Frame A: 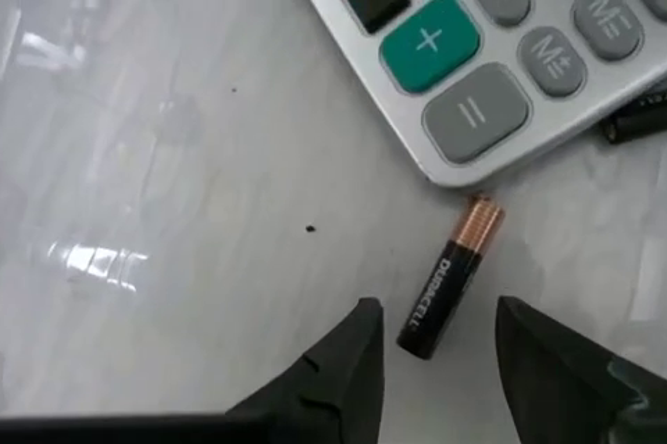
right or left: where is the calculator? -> right
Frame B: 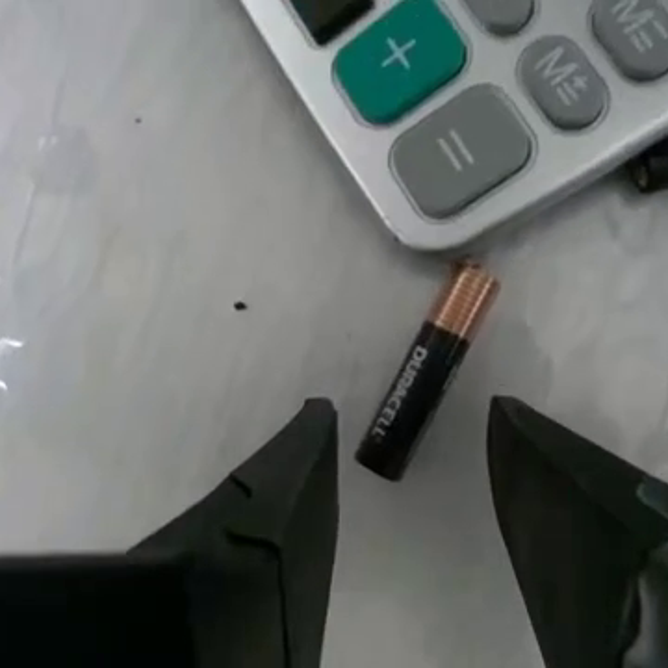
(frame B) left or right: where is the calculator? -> right
